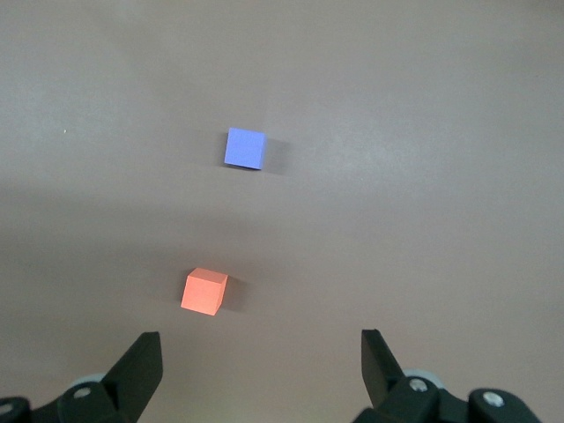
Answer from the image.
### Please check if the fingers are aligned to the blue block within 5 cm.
No.

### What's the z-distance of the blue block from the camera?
Around 56.8 cm.

